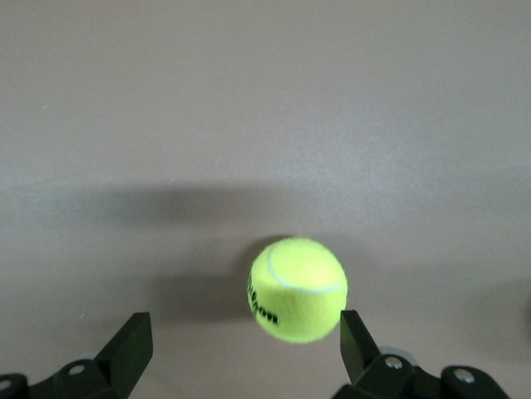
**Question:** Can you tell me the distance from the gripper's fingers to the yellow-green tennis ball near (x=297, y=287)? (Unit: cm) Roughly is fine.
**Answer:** 4 centimeters

